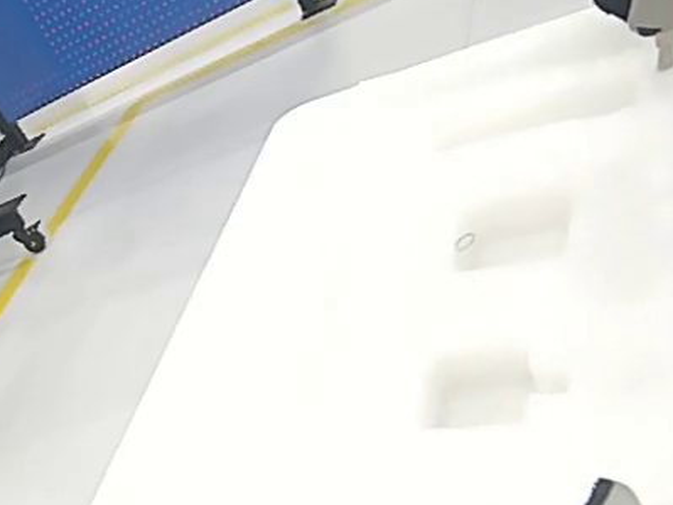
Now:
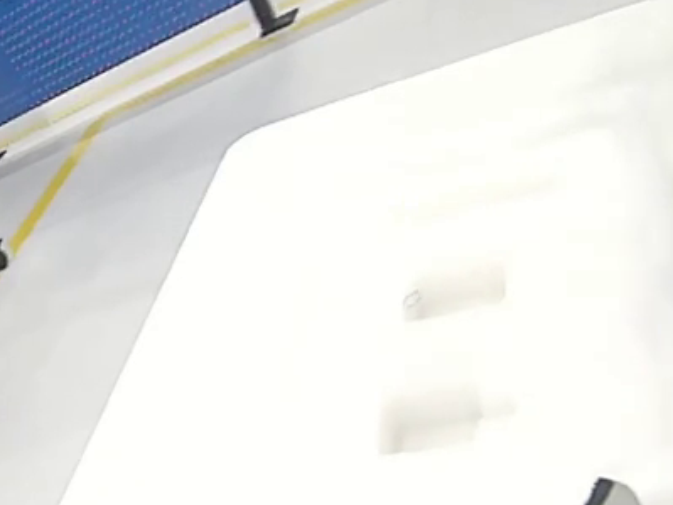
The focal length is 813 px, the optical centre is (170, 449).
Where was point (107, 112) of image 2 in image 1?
[145, 95]
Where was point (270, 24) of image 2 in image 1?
[312, 6]
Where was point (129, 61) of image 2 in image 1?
[168, 44]
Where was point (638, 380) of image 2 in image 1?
out of view
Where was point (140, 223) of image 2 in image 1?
[178, 206]
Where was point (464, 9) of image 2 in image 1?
out of view
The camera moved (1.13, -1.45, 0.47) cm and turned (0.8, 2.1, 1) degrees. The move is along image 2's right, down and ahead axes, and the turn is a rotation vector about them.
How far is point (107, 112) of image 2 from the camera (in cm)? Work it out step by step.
Same point in image 1: (145, 95)
Lens distortion: small
With the camera's turn undone = (145, 95) rotated by (-0.8, -2.1, -1) degrees = (109, 109)
Disparity in y = 109 − 112 = -3 px, too small to triangulate
Depth ≈ 357.9 cm
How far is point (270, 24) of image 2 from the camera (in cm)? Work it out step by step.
Same point in image 1: (312, 6)
Lens distortion: too large to triangulate
Depth ≈ 313.7 cm
